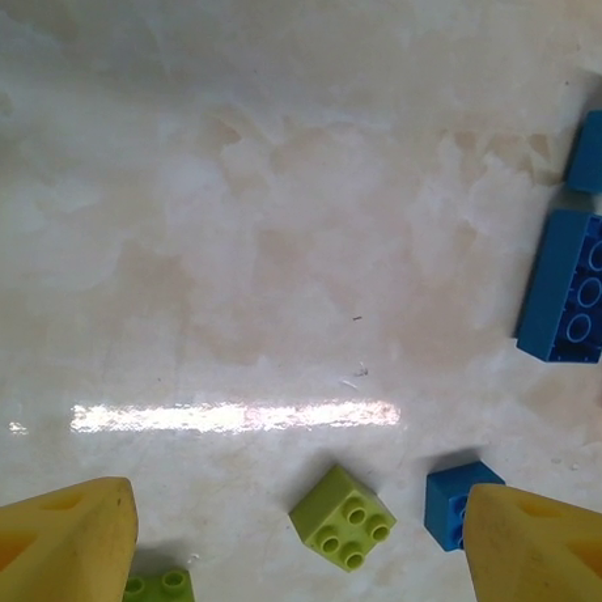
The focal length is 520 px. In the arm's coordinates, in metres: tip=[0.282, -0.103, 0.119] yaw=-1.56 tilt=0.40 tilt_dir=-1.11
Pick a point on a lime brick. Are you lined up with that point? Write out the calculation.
Lime brick: at (342, 517)
Going straight down, the gripper lands at: (197, 334)
Error right in the image ≈ 0.052 m
Error up in the image ≈ -0.080 m
Image right, in the arm's axes = (cos(yaw), sin(yaw)) = (cos(-1.56), sin(-1.56)) = (0.011, -1.000)
Image up, in the arm's axes = (-sin(yaw), cos(yaw)) = (1.000, 0.011)
Move = error right × image right + error up × image up = 0.052 × (0.011, -1.000) + (-0.080) × (1.000, 0.011) = (-0.079, -0.053) m
Target = tip + move = (0.282, -0.103) + (-0.079, -0.053) = (0.203, -0.156) m
Distance to move = √((-0.079)² + (-0.053)²) = 0.095 m
Lined up (within 0.02 m)? 0.095 ≥ 0.02, so no
